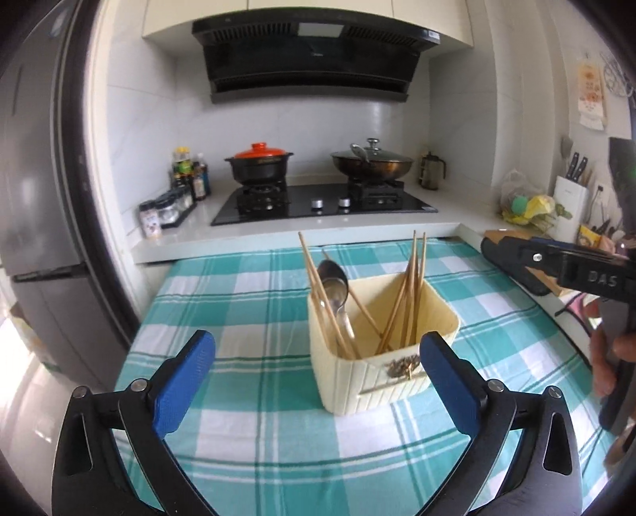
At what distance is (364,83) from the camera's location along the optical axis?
31.35 inches

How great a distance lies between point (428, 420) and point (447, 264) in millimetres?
408

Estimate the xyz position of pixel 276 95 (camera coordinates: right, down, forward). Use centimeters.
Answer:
(-15.9, -67.6, 81.3)

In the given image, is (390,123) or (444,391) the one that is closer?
(444,391)

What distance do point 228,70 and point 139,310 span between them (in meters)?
0.87

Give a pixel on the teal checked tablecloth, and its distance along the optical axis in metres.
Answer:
(247, 302), 0.444 metres

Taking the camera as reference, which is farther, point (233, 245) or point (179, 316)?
point (233, 245)

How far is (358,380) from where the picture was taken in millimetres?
209

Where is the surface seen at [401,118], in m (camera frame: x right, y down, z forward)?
(0.399, -0.678, 0.956)

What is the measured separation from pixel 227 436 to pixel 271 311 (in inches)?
9.15

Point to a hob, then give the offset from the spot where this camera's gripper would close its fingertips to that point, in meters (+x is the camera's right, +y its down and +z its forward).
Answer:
(318, 203), offset (0.008, -0.209, 0.564)

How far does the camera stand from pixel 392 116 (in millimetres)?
950

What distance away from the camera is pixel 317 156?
1014mm

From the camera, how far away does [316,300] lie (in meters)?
0.27

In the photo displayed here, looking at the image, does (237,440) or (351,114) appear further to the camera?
(351,114)

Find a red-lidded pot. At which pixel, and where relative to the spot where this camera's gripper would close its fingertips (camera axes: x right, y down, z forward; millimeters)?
(260, 165), offset (-168, -335, 568)

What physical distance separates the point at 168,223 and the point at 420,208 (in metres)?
0.79

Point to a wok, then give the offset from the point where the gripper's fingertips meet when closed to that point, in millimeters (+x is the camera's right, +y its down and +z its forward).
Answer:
(372, 163), offset (172, -340, 563)

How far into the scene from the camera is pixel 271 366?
1.046 feet

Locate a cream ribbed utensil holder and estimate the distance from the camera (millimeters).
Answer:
[392, 379], 223 millimeters

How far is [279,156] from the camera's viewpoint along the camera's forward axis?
710 millimetres

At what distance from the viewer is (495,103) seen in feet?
1.78
